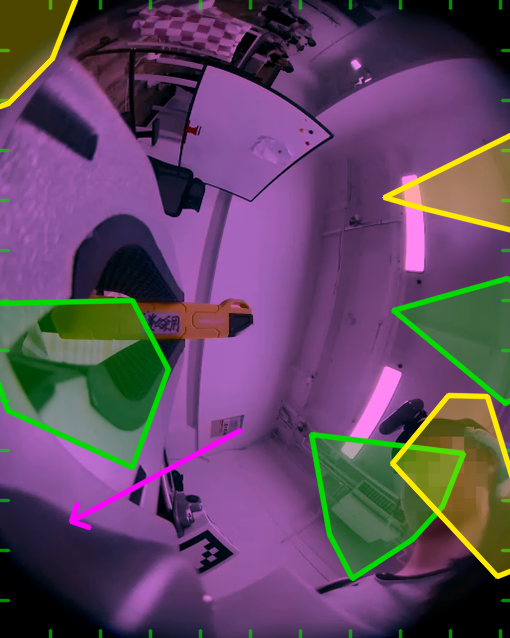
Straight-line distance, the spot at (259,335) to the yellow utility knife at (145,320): 6.4 feet.
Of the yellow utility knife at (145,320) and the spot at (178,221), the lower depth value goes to the yellow utility knife at (145,320).
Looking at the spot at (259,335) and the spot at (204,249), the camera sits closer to the spot at (204,249).
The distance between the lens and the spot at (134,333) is 0.3 feet.
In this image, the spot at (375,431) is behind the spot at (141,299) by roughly 3.4 feet.
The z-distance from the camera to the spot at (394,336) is 4.6 feet.
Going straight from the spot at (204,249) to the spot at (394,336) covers 8.0 feet.
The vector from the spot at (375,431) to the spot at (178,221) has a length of 10.3 feet.
